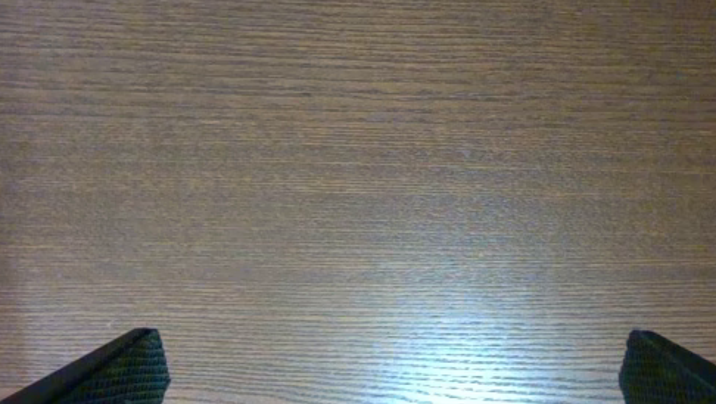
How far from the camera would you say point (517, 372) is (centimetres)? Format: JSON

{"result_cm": 26.8}

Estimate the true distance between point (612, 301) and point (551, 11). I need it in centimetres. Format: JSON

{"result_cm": 16.1}

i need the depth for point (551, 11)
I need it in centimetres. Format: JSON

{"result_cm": 23.1}

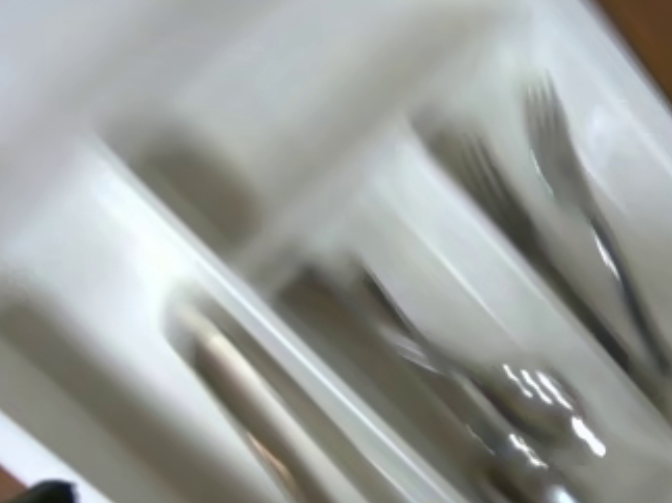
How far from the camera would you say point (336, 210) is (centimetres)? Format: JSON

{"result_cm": 34.4}

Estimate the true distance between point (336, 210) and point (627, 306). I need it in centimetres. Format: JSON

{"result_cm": 18.2}

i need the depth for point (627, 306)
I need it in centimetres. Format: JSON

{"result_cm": 38.1}

